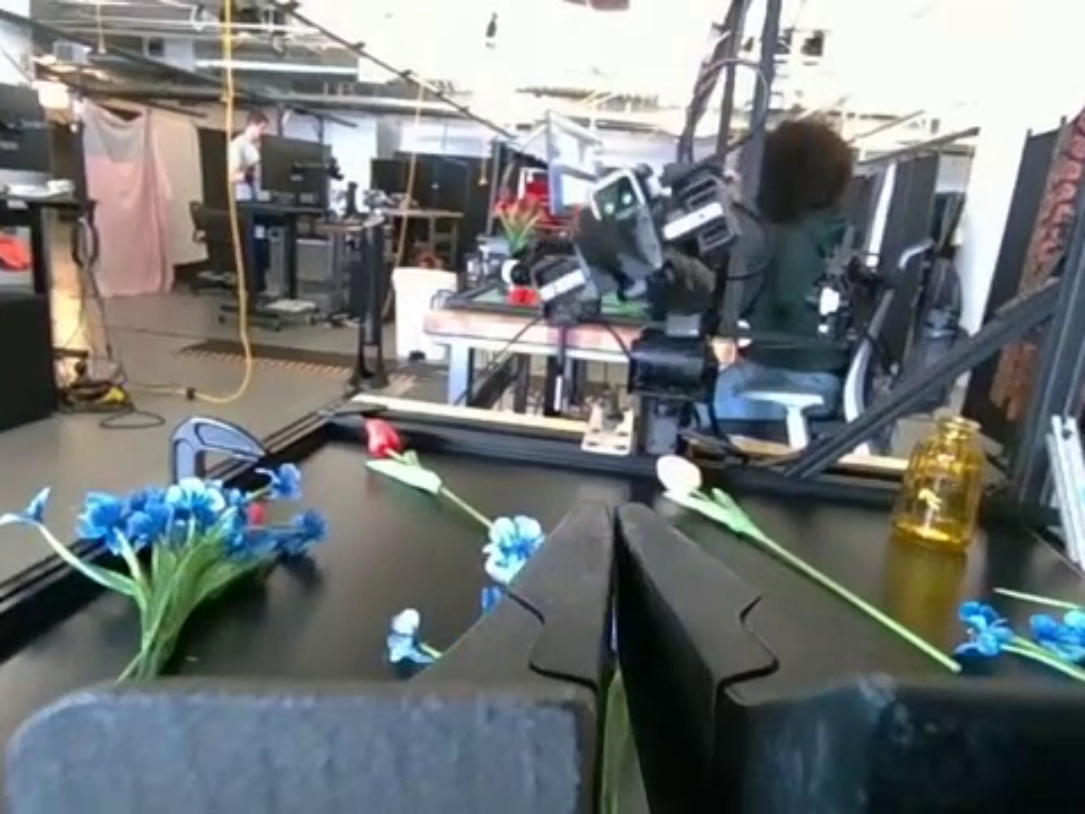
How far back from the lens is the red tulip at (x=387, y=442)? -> By my estimate, the red tulip at (x=387, y=442) is 75.3 centimetres from the camera.
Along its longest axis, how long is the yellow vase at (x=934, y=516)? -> The overall length of the yellow vase at (x=934, y=516) works out to 11.4 centimetres.
